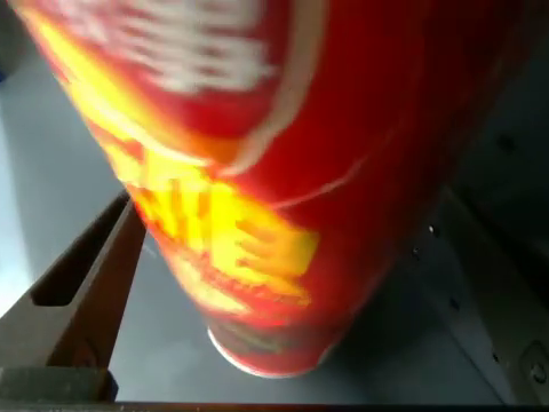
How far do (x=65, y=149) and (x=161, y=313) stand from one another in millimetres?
121

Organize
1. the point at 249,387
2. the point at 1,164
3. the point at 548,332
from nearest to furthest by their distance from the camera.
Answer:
the point at 548,332 < the point at 249,387 < the point at 1,164

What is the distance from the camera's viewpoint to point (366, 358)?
0.548 feet

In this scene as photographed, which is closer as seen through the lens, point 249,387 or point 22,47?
point 249,387

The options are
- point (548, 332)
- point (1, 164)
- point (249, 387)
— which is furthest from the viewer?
point (1, 164)

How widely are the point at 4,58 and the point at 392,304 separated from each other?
306 mm

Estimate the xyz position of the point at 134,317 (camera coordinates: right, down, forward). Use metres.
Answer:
(-0.064, 0.051, 0.170)

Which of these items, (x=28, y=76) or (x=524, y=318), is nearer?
(x=524, y=318)

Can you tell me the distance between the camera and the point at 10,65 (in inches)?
10.34

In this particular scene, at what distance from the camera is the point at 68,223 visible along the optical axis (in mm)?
194

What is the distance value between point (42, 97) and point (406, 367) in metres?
0.267

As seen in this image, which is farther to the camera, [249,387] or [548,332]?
[249,387]

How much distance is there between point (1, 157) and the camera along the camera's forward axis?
219 mm

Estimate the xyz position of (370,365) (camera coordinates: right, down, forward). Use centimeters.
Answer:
(4.2, 7.0, 16.6)

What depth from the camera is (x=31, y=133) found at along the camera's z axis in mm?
229

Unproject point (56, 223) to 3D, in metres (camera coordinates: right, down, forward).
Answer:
(-0.113, 0.009, 0.194)

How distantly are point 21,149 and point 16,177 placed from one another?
0.022 m

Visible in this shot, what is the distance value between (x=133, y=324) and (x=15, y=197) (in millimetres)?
103

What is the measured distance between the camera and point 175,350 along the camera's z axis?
163 millimetres

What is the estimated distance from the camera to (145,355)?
162 millimetres

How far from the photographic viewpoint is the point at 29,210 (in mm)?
199

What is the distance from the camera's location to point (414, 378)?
164mm
